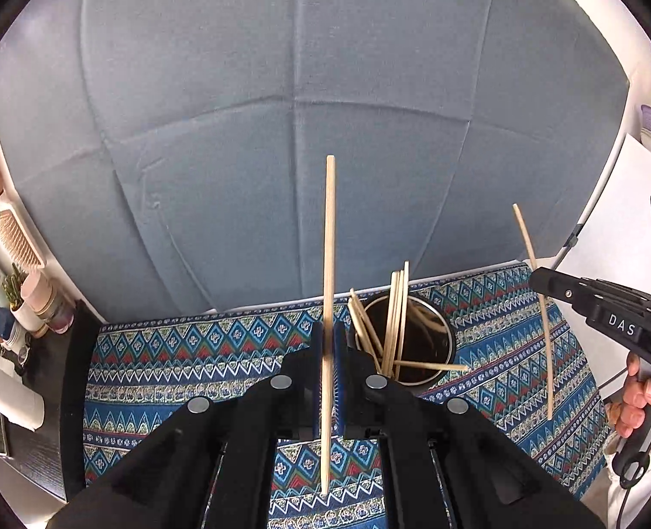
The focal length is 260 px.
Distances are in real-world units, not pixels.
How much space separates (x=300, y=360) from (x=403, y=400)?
0.042 m

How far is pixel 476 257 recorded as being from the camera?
48.7 centimetres

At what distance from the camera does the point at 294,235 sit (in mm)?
342

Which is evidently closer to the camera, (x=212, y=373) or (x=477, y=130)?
(x=477, y=130)

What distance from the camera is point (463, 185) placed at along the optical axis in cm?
32.9

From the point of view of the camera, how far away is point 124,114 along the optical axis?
0.171 meters

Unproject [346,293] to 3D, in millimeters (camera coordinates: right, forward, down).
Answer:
(38, 468, 51)

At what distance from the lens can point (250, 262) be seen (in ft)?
1.188

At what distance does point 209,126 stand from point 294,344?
0.327 metres

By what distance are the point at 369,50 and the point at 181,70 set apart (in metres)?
0.176

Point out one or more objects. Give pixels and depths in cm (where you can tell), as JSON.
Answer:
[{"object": "grey padded wall", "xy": [283, 157], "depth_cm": 25.7}, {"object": "blue patterned cloth", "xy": [197, 363], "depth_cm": 35.6}, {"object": "wooden chopstick", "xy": [329, 243]}, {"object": "small plant", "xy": [13, 288]}, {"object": "dark cup", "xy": [429, 355]}]

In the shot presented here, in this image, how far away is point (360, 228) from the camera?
0.355 meters

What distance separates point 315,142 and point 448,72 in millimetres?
173

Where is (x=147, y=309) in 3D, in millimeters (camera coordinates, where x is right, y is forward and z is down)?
(-319, 391, 81)

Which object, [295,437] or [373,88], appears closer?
[295,437]

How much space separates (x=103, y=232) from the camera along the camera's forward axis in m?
0.260

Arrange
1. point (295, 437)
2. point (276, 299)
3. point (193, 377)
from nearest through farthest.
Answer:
point (295, 437), point (193, 377), point (276, 299)

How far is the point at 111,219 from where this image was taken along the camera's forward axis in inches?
9.89
